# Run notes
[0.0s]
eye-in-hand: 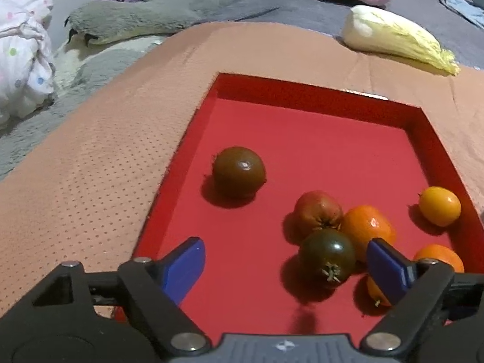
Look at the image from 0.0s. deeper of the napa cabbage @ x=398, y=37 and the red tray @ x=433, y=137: the napa cabbage
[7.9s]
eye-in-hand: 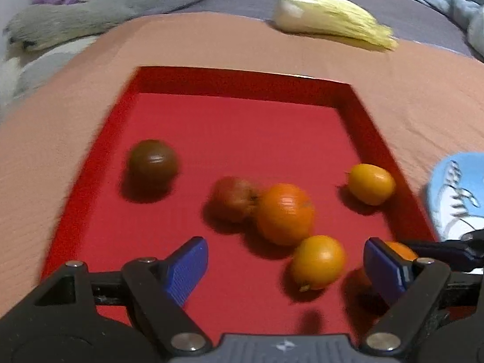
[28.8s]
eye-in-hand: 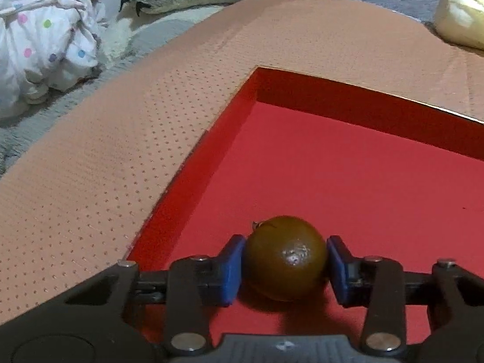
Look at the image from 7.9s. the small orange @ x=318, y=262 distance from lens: 18 cm
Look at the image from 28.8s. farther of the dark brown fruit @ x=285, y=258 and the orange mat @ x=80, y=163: the orange mat
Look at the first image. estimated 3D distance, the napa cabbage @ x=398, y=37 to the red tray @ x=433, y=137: 27 cm
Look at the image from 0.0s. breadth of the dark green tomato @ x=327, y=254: 4 cm
